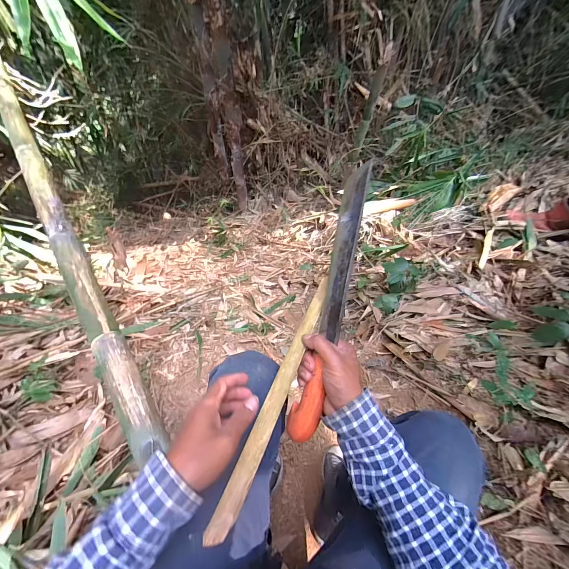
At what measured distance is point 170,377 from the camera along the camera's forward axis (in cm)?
114.7

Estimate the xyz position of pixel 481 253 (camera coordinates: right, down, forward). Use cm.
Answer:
(98.1, -15.6, 146.1)

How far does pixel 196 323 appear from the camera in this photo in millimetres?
1535

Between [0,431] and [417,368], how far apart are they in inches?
48.52

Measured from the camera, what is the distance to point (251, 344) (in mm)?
1385

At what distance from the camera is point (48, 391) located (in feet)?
3.055

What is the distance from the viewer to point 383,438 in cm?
33.9

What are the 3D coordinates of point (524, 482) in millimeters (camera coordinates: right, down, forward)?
(511, 421, 623)

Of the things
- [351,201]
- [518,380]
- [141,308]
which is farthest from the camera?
[141,308]

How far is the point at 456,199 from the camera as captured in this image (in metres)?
1.735

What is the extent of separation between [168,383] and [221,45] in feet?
6.568

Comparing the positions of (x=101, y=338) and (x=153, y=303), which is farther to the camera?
(x=153, y=303)

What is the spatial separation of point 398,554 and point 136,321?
141.4cm

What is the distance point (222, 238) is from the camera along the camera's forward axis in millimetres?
2859

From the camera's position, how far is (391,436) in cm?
34.4

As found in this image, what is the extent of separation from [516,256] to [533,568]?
3.940 ft

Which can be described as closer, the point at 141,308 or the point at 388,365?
the point at 388,365

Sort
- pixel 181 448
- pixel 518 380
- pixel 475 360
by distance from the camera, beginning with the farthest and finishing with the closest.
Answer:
pixel 475 360 > pixel 518 380 > pixel 181 448

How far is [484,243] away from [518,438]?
1.032 m

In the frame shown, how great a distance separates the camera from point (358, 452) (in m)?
0.348

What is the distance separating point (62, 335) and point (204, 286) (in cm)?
85.5

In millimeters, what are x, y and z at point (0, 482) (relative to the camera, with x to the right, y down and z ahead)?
(-659, 459, 679)

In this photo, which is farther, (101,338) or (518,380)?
(518,380)
